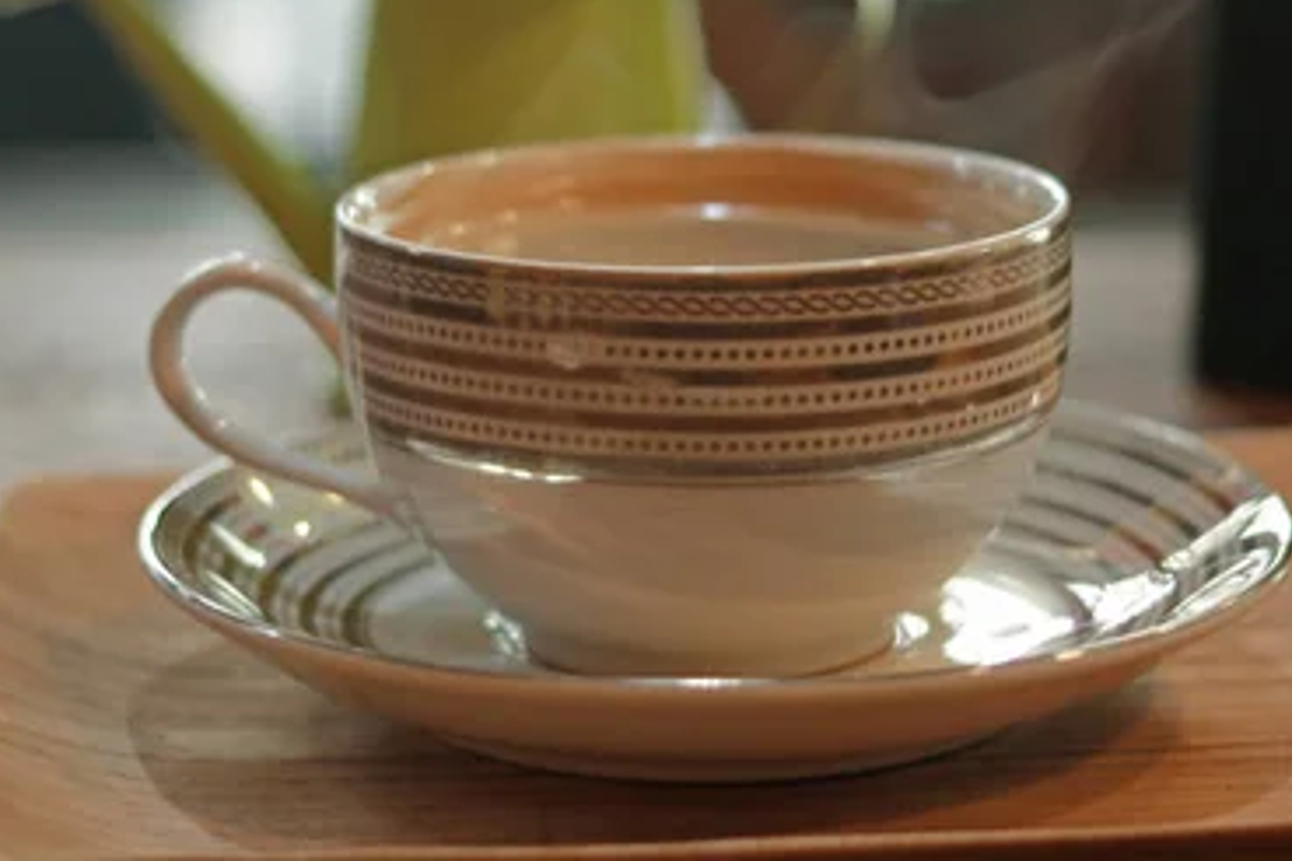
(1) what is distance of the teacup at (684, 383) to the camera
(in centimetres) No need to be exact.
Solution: It's roughly 49 centimetres from the lens.
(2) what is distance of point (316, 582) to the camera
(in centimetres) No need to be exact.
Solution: It's roughly 55 centimetres from the lens.
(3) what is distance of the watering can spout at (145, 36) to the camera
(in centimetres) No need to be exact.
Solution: It's roughly 72 centimetres from the lens.
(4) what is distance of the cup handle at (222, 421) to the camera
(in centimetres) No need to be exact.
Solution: It's roughly 54 centimetres from the lens.
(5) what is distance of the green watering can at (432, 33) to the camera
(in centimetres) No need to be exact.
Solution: It's roughly 72 centimetres from the lens.
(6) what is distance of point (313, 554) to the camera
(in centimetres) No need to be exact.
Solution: It's roughly 55 centimetres from the lens.
